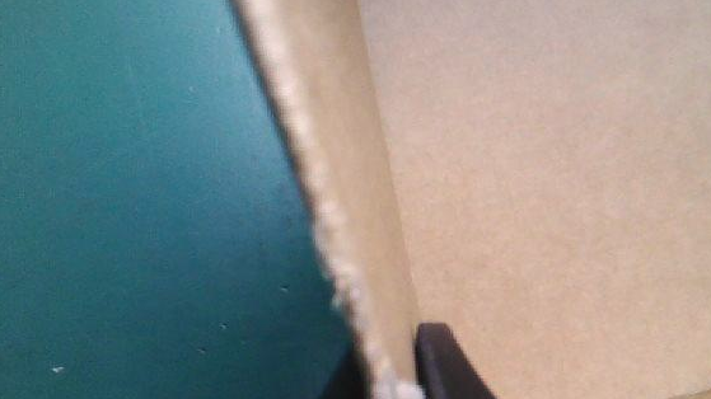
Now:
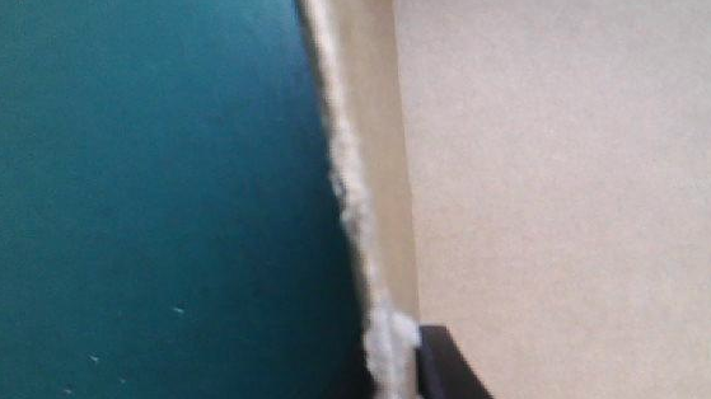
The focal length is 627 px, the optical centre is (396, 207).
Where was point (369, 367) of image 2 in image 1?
on the gripper
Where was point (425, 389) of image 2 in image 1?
on the gripper
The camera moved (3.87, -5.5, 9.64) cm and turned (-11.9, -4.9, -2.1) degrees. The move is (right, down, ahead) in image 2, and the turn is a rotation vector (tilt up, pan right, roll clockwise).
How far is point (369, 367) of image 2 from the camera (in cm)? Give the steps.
Same point in image 1: it moves with the camera, so can't triangulate
Depth ≈ 9.6 cm
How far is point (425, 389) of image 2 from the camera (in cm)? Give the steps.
Same point in image 1: it moves with the camera, so can't triangulate
Depth ≈ 9.3 cm
